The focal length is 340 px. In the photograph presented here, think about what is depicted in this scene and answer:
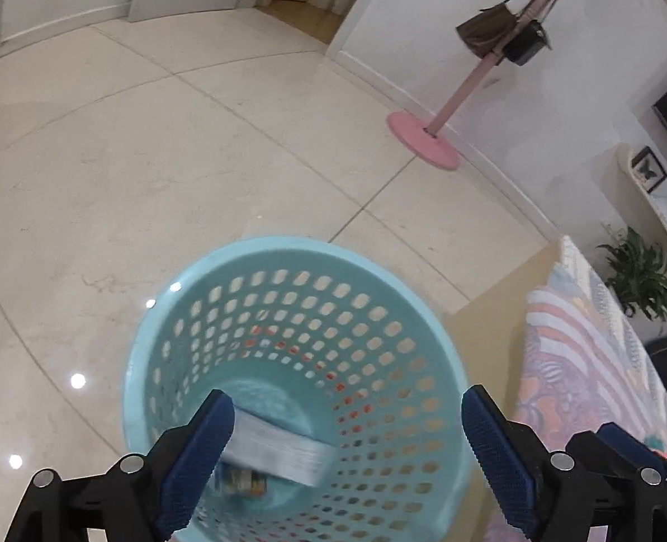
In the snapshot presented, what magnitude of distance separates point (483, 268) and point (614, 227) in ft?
3.221

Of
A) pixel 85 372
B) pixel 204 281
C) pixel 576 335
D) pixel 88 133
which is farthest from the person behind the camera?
pixel 88 133

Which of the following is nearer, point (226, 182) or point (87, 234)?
point (87, 234)

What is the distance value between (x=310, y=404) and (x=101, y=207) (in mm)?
558

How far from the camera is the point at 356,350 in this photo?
36.3 cm

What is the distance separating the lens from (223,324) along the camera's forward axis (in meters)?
0.314

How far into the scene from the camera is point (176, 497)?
64mm

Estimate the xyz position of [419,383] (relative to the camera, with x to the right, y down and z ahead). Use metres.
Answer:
(0.082, 0.107, 0.311)

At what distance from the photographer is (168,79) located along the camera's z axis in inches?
35.78

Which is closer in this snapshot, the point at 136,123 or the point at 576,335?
the point at 576,335

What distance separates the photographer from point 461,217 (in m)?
1.172

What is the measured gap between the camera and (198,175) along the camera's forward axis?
73.6 cm

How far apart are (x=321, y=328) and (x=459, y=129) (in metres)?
1.505

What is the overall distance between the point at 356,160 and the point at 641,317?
1856 mm

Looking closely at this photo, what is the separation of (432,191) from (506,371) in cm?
94.1

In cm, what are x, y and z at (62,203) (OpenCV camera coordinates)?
(-55.7, -15.4, 53.9)

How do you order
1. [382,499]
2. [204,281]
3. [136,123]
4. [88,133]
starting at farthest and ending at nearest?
1. [136,123]
2. [88,133]
3. [382,499]
4. [204,281]

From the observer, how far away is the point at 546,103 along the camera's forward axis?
1.213m

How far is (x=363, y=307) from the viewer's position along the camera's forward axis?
1.086 ft

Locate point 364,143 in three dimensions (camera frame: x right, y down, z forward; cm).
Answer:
(10.3, -44.8, 115.0)

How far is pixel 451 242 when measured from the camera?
3.417 ft

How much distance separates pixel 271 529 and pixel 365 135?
47.42 inches
